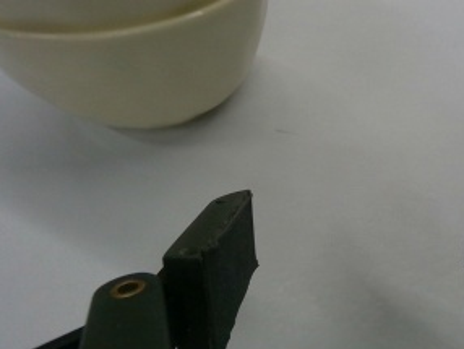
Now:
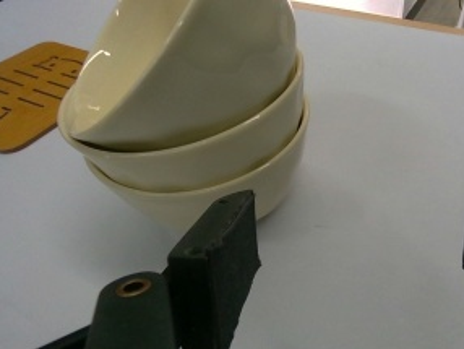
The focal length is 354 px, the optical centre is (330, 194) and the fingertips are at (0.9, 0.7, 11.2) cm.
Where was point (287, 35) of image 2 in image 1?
out of view
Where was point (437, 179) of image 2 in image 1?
[422, 90]
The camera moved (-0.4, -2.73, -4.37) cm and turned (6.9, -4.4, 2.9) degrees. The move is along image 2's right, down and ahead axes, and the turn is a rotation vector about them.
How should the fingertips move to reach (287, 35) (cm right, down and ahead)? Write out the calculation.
In image 1: out of view, so can't triangulate
Estimated depth ~ 15.7 cm
Right of the camera = (x - centre x) * depth / focal length = (287 - 330) * 15.7 / 354 = -1.9 cm
Down from the camera = (y - centre y) * depth / focal length = (35 - 194) * 15.7 / 354 = -7.1 cm
From the fingertips = (right, down, depth) - fingertips = (-1.9, -7.1, 15.7) - (0.9, 0.7, 11.2) = (-2.8, -7.8, 4.5) cm
Between the fingers? no
